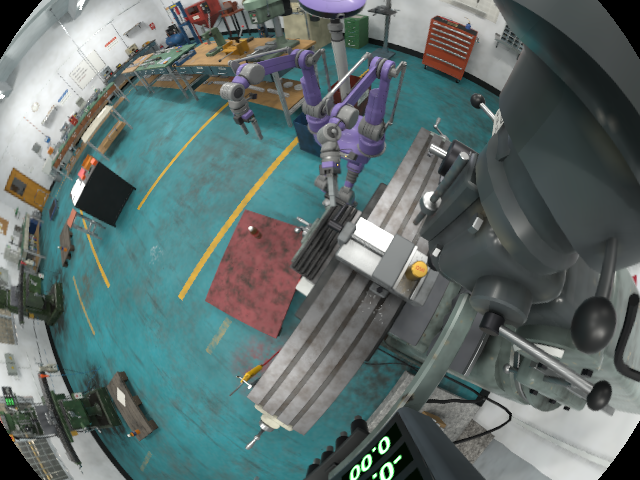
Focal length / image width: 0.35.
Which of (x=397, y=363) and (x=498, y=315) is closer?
(x=498, y=315)

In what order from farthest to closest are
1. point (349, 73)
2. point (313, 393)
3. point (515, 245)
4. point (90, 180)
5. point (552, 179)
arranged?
point (90, 180)
point (349, 73)
point (313, 393)
point (515, 245)
point (552, 179)

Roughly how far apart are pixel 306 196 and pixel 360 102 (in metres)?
1.208

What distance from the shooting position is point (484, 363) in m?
0.449

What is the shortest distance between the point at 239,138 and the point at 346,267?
2.381 m

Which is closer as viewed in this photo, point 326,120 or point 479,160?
point 479,160

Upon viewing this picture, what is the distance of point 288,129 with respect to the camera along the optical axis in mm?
2337

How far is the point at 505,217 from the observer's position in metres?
0.144

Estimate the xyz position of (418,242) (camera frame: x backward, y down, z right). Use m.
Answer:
(-0.730, 0.009, 0.348)

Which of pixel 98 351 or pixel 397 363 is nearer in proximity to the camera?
pixel 397 363

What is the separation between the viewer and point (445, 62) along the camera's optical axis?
218.7 centimetres

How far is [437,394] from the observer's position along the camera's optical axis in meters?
1.286

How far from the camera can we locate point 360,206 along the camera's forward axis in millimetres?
1952

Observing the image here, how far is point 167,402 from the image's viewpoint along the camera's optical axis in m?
1.521

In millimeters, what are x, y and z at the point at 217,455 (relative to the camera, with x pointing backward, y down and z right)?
(-1315, 2210, -1051)

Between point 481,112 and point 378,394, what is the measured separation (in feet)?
12.152

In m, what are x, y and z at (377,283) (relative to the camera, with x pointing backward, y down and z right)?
(-0.691, 0.141, 0.186)

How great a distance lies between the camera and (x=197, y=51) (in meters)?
2.069

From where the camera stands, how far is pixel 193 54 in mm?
2003

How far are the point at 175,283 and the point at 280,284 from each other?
120.5 cm

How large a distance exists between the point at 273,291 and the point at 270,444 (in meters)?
1.487

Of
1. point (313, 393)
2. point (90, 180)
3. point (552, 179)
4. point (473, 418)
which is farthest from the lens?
point (90, 180)

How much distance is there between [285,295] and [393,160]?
165.2 cm
